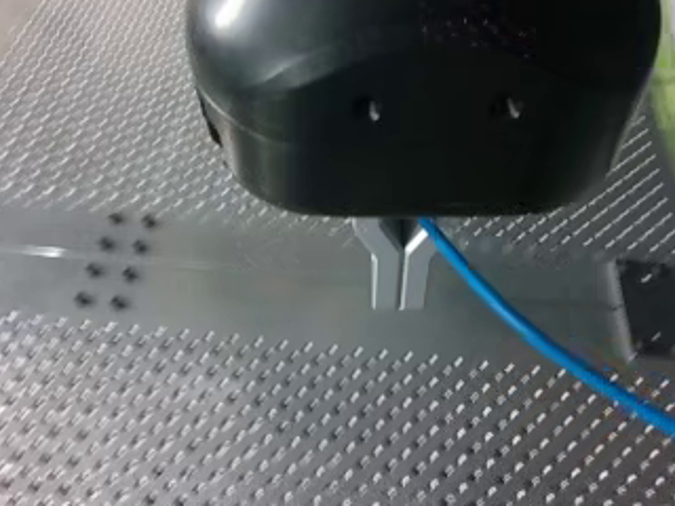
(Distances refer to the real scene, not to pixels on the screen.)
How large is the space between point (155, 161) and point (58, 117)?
12.6cm

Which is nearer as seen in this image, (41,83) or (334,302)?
(334,302)

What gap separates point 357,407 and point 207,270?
17.9cm

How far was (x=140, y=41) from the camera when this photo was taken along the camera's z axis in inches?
29.80

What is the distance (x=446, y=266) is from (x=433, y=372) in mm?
106

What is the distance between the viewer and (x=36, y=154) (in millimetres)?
637

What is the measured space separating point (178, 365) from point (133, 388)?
0.118ft

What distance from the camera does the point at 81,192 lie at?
607mm

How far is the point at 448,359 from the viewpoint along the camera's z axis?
504mm

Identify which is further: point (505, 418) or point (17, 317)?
point (17, 317)

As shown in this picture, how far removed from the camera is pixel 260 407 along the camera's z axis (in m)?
0.475

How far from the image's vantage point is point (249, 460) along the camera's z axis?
450mm

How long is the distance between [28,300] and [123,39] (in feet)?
1.204

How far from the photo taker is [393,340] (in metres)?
0.514

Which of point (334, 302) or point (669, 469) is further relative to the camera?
point (334, 302)

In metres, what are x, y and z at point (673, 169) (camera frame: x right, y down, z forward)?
(0.337, -0.083, 0.642)

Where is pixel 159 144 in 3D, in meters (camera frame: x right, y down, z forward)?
(-0.178, -0.109, 0.650)

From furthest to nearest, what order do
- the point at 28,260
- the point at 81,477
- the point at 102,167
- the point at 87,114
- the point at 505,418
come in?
the point at 87,114, the point at 102,167, the point at 28,260, the point at 505,418, the point at 81,477

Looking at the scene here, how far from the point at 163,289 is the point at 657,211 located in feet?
1.505

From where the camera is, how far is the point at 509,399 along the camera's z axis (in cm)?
48.3

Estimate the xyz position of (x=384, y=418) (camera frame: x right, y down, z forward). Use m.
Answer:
(0.035, 0.123, 0.471)

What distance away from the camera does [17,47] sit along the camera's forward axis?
0.745 meters

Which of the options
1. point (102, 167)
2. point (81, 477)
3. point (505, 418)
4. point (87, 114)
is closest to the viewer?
point (81, 477)
